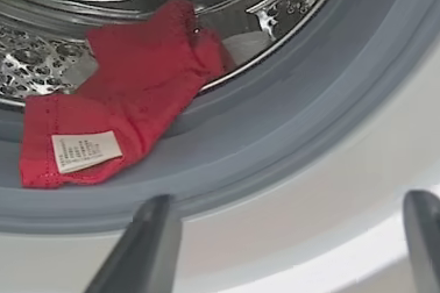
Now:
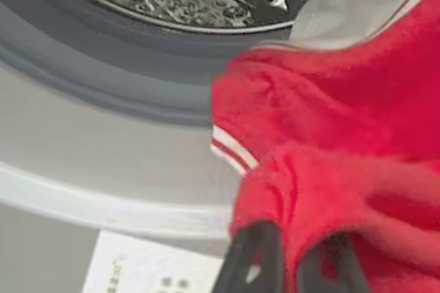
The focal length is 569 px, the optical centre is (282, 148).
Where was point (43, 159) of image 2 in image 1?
out of view
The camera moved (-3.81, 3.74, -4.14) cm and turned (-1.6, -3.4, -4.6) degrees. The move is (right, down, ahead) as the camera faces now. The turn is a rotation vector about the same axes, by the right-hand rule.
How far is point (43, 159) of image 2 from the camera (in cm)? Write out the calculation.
Match in image 1: out of view, so can't triangulate
Depth by eye ~ 31.5 cm
